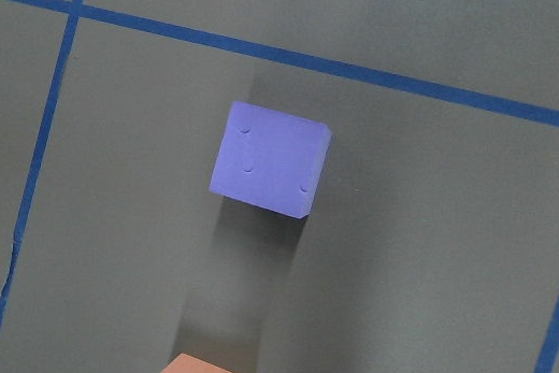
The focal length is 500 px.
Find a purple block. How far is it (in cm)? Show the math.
Position in the image: (270, 160)
Edges: (257, 205), (283, 113)
Size in pixels = √((283 - 257)² + (205 - 113)²) = 96 px
True size ≈ 5.9 cm
Depth = focal length · true size / size in pixels = 500 · 5.9 / 96 = 30.7 cm
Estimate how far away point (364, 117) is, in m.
0.35
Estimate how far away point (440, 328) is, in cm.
34.2
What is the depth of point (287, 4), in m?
0.37
